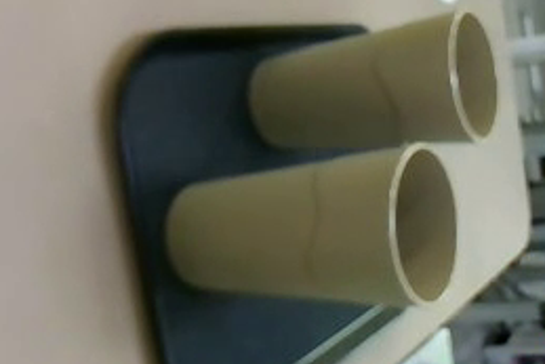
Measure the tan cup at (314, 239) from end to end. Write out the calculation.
Physical span ~ 16.8 cm
Edges: (171, 261), (454, 219)
Span in pixels = sqrt((454 - 171)**2 + (261 - 219)**2) = 286 px
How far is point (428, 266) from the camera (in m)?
0.43
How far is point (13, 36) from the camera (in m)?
0.36
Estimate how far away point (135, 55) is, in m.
0.43
